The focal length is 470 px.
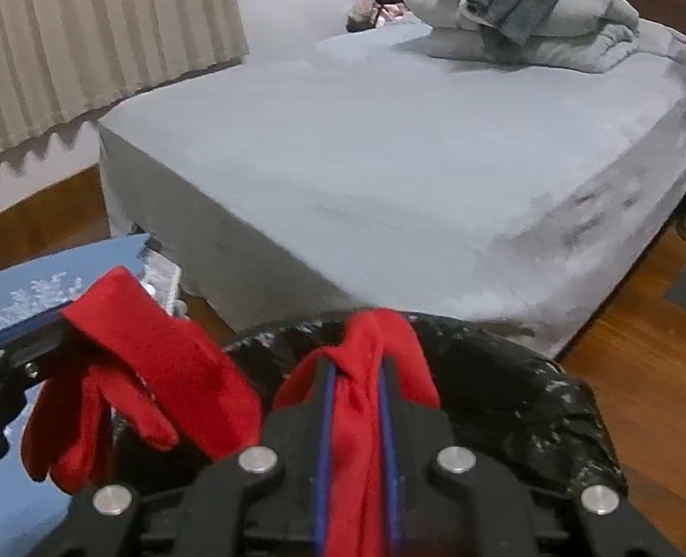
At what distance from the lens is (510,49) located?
49.28 inches

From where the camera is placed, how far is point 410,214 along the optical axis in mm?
611

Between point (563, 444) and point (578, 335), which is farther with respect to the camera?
point (578, 335)

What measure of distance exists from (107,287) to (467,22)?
1531 millimetres

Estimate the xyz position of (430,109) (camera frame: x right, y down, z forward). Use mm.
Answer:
(196, -377, 987)

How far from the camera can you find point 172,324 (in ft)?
0.57

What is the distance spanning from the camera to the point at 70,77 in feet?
5.95

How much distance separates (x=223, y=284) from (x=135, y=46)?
1685 mm

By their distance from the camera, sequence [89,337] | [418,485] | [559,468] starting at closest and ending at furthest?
[418,485]
[89,337]
[559,468]

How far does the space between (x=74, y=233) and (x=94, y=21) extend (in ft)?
3.43

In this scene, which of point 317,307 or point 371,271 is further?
point 317,307

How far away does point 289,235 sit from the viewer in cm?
67.3

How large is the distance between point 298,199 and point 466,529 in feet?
2.23

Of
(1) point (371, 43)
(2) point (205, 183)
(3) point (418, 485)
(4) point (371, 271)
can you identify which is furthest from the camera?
(1) point (371, 43)

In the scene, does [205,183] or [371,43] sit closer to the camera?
[205,183]

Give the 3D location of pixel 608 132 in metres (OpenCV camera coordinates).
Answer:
(0.538, -0.293, 0.802)

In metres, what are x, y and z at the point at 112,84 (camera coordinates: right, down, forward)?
(-1.158, -0.951, 1.977)

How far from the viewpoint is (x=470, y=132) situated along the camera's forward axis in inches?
32.77

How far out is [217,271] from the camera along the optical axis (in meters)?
1.00

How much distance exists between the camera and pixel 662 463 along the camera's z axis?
67.8 cm

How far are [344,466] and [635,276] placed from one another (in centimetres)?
128.1

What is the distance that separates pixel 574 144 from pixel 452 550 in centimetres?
85.0

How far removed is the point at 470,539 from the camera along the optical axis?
6.2cm
